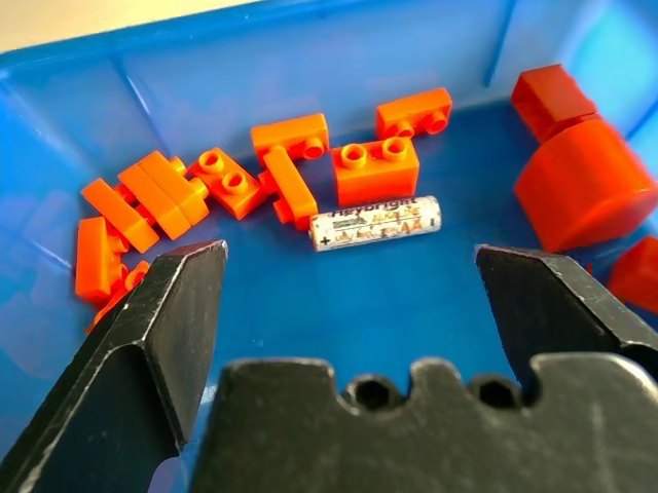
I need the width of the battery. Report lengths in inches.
0.6 in
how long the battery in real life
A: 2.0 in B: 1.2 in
A: 2.0 in
